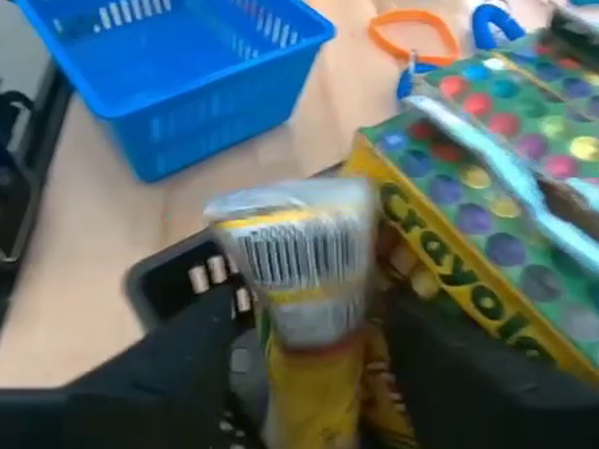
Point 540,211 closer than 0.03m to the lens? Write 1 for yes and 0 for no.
0
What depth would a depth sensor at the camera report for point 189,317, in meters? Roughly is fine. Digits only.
0.08
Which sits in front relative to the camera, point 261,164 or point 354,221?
point 354,221
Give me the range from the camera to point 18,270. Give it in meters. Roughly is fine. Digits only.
0.18
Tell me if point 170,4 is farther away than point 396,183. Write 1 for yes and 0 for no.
1
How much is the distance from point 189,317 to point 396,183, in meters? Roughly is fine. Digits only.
0.05
